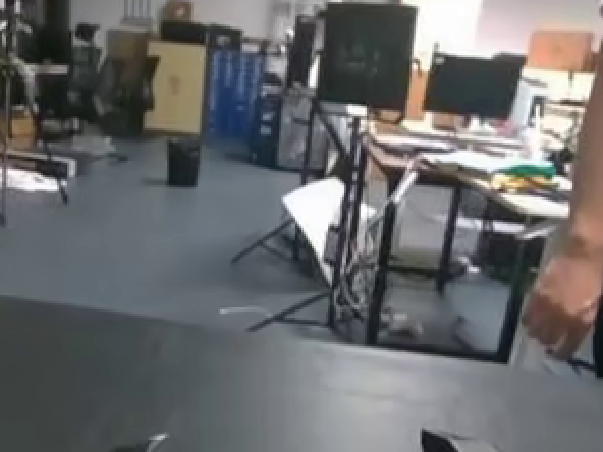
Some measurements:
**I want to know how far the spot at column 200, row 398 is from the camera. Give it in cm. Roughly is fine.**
It's roughly 52 centimeters from the lens.

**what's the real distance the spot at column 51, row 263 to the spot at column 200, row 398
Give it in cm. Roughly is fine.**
That's roughly 294 centimeters.

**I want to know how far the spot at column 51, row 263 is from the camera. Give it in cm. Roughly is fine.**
Close to 323 centimeters.

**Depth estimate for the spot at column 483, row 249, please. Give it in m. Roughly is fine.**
4.01 meters or so.

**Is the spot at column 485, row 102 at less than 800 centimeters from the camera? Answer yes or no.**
Yes.

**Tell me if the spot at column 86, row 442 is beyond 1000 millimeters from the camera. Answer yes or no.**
No.

